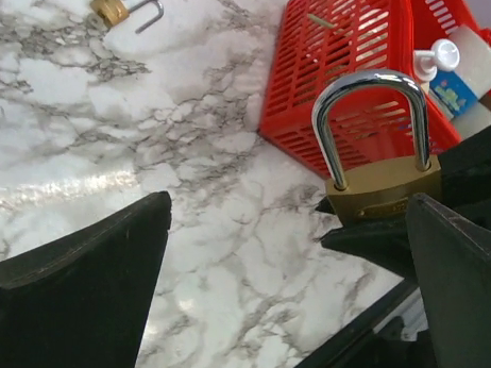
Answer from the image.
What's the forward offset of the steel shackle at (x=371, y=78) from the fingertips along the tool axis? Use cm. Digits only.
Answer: 3.6
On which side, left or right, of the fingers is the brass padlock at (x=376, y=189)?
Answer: right
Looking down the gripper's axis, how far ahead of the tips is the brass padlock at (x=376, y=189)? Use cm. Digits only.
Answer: 3.2
